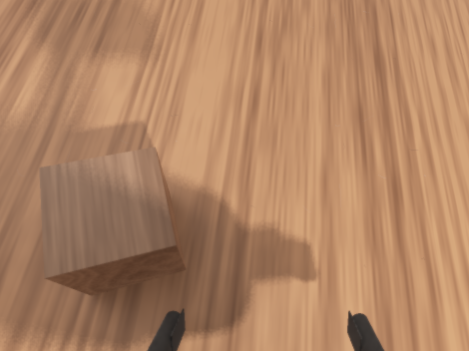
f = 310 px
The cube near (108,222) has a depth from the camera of 128 mm.
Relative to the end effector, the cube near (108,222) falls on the left.
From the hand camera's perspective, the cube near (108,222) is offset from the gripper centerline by 46 mm up.
